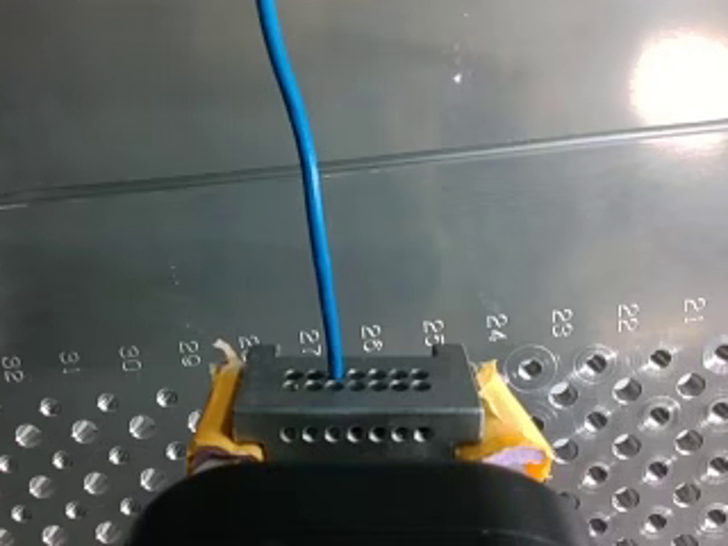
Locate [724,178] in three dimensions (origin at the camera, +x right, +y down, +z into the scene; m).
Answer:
(0.106, -0.028, 0.206)

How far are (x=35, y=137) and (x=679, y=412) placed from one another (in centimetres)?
22.0

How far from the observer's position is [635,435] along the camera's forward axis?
228mm

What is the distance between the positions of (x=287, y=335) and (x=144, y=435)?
0.205ft

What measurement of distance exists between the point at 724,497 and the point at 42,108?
25.2cm

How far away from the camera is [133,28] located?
19.7cm

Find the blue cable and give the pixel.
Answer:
(308, 192)

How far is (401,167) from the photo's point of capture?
207mm

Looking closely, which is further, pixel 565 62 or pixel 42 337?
pixel 42 337

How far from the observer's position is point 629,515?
23.6cm

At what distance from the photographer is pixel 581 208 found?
0.209m

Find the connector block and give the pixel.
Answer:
[360,399]

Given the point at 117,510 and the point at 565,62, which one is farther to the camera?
the point at 117,510

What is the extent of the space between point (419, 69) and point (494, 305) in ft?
0.248

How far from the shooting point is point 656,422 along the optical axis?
8.93 inches

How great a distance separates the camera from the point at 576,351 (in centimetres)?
22.1

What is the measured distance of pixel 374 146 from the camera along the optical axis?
20.5cm

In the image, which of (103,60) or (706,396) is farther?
(706,396)

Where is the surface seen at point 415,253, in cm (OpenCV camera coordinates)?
(1.6, -0.6, 21.3)
